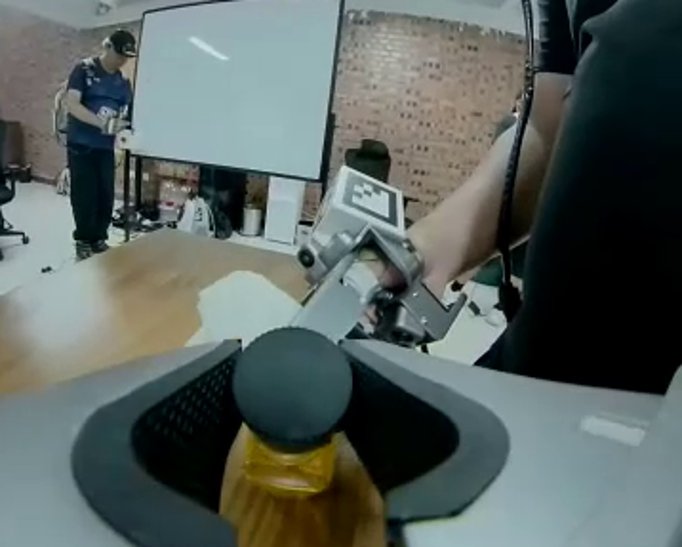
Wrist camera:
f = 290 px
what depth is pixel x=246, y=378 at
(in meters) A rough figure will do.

Its depth is about 0.09 m.

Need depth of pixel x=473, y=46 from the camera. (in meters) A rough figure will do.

2.29 m from the camera.

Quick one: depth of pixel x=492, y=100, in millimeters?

Roughly 2497 mm.

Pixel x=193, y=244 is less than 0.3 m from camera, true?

No

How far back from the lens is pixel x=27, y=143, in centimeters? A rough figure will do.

The depth is 273 cm.

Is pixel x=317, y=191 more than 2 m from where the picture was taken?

Yes

